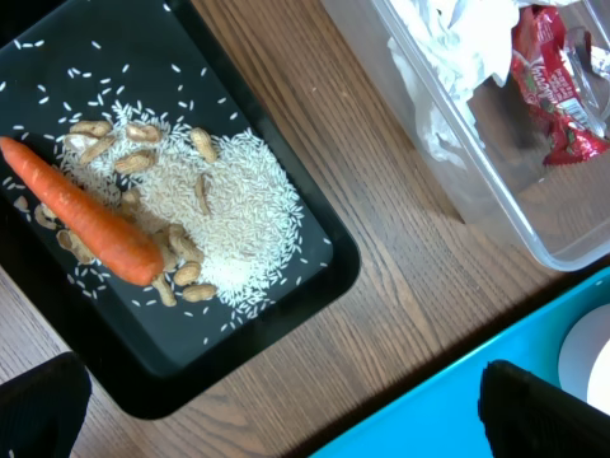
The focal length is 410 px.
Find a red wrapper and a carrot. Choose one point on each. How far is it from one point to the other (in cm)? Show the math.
Red wrapper: pixel (540, 71), depth ~ 25.3 cm
Carrot: pixel (122, 247), depth ~ 26.2 cm
Offset in the image plane ~ 28.3 cm
Depth offset = 26.2 - 25.3 = 0.9 cm
Total distance = sqrt(offset in the image plane**2 + depth offset**2) = sqrt(28.3**2 + 0.9**2) = 28.3 cm
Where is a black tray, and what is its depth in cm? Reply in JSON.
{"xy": [153, 381], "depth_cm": 30.5}
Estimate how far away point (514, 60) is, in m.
0.265
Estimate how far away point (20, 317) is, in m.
0.298
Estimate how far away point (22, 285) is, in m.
0.256
